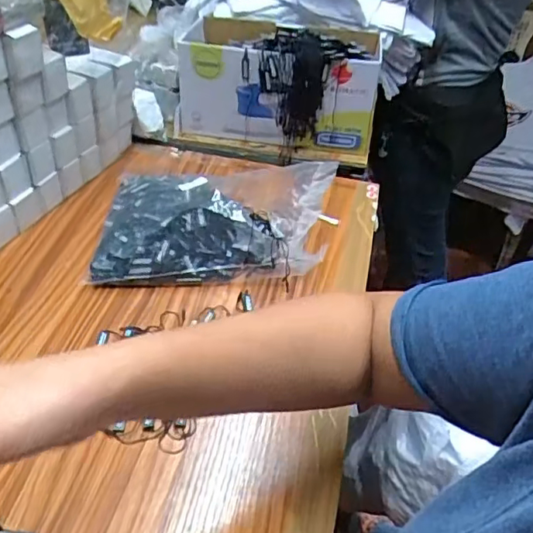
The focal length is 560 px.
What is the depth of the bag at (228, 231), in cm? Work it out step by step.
Opposite edges: (89, 263), (325, 247)
Physical size ~ 27.0 cm
Apparent size = sqrt((325 - 89)**2 + (263 - 247)**2) = 237 px
Distance = focal length * physical size / apparent size = 560 * 27.0 / 237 = 63.8 cm
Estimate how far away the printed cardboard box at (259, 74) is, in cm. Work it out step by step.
Opposite edges: (178, 74), (375, 95)
Physical size ~ 28.6 cm
Apparent size = sqrt((375 - 178)**2 + (95 - 74)**2) = 198 px
Distance = focal length * physical size / apparent size = 560 * 28.6 / 198 = 80.9 cm
